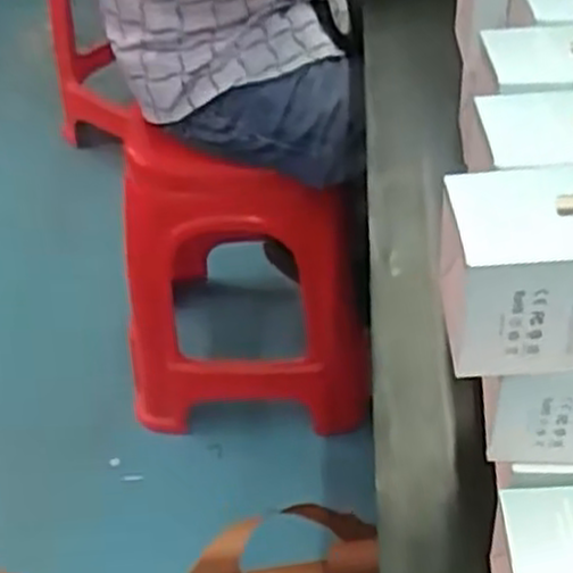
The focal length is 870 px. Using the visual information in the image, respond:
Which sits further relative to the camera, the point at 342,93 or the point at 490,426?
the point at 342,93

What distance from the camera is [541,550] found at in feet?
1.182

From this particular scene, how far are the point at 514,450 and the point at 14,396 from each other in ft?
6.243

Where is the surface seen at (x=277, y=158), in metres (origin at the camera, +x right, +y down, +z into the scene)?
(-0.009, -0.154, 1.141)

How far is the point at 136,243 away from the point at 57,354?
2.923ft

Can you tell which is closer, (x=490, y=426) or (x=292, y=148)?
(x=490, y=426)

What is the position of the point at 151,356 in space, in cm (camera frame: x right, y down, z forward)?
(-21.2, 11.6, 139.9)

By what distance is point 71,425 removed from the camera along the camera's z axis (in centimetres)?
211.8

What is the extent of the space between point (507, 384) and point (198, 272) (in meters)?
1.477

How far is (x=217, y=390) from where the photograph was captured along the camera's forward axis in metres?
1.386

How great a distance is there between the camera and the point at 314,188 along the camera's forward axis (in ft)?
3.729

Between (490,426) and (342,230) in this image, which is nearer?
(490,426)

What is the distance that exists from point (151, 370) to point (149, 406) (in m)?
0.077

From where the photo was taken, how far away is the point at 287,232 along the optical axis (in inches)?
48.36

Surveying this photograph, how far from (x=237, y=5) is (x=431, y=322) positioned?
27.46 inches

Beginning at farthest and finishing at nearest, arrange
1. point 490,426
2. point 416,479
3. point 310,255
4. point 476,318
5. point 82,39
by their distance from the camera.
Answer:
point 82,39 → point 310,255 → point 416,479 → point 490,426 → point 476,318

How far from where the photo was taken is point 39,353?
2124mm

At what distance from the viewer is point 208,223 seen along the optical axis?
1255 millimetres

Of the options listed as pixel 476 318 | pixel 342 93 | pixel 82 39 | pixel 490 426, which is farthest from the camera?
pixel 82 39

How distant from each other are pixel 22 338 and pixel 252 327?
2.381ft

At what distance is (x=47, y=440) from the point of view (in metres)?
2.125

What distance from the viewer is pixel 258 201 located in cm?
119.0

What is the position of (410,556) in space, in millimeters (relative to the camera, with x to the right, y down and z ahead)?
(63, 136, 421)
